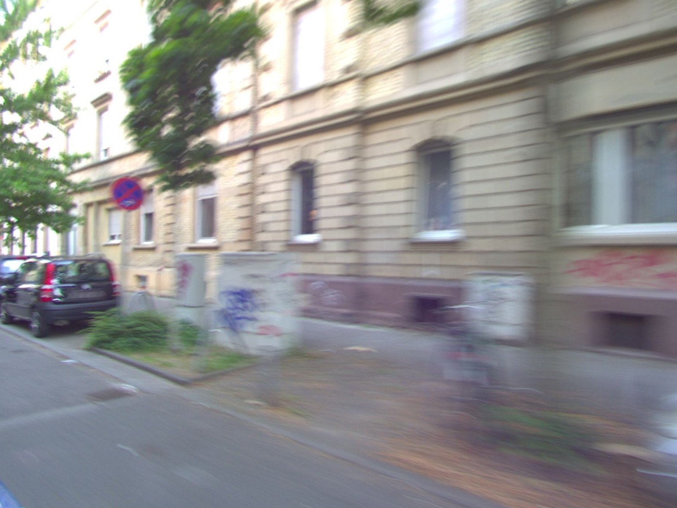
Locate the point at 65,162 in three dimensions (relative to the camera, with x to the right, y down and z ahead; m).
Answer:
(-10.83, -3.54, 17.33)

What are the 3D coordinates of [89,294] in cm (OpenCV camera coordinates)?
(-488, 77, 858)

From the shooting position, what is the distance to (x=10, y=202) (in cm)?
1521

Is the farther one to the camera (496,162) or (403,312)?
(403,312)

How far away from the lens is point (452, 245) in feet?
26.3

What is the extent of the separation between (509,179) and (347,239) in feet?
11.2

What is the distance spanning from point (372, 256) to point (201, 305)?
3.51 meters

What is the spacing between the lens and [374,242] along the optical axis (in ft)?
29.9

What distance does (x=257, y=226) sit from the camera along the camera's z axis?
37.8 feet

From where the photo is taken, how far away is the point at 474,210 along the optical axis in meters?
7.75

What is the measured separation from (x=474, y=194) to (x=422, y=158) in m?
1.62

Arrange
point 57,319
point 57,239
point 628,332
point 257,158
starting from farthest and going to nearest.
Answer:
point 57,239 → point 257,158 → point 57,319 → point 628,332

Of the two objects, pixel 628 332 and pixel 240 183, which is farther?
pixel 240 183

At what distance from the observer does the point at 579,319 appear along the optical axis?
21.5ft

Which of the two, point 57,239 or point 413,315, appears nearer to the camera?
point 413,315

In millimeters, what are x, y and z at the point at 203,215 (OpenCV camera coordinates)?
(-4145, -1153, 13445)

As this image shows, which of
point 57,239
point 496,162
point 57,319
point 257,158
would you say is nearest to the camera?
point 496,162

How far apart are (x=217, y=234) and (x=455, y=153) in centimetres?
698

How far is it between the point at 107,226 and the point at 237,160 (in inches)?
383

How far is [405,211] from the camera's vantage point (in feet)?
28.2

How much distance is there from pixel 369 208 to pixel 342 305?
81.2 inches

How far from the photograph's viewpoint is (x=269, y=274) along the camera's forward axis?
21.4 feet

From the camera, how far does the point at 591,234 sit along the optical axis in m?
6.56
